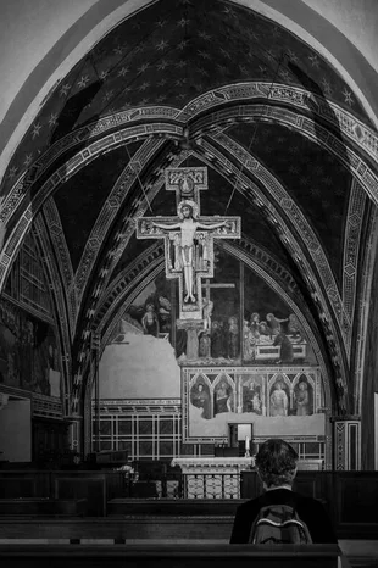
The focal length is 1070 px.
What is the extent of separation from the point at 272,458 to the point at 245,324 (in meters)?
19.0

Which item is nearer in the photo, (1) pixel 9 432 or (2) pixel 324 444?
(1) pixel 9 432

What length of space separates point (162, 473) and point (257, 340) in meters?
4.04

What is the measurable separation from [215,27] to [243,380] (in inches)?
401

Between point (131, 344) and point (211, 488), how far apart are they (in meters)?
6.40

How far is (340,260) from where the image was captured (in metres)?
19.0

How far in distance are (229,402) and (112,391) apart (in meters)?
2.54

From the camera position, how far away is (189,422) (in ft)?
75.1

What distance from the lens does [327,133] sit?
14344 millimetres

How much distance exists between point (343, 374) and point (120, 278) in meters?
5.48

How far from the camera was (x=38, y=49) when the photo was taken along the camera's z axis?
1247 centimetres

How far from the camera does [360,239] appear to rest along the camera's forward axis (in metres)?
18.3

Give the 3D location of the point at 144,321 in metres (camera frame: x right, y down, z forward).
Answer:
(-0.97, 0.81, 23.22)

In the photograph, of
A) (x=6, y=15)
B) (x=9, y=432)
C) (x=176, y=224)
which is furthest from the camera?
(x=9, y=432)

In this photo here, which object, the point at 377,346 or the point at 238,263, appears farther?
the point at 238,263

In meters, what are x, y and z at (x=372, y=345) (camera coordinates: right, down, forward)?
(3.29, 1.10, 19.09)

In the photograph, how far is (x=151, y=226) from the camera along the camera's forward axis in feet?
49.4

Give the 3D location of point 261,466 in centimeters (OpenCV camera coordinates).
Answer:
(29, 72, 424)

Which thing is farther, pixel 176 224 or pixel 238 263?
pixel 238 263

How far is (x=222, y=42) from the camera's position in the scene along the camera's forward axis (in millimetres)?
14763

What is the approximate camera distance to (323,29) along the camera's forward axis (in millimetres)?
12099

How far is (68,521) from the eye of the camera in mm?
8487

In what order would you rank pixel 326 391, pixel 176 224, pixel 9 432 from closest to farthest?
pixel 176 224
pixel 9 432
pixel 326 391
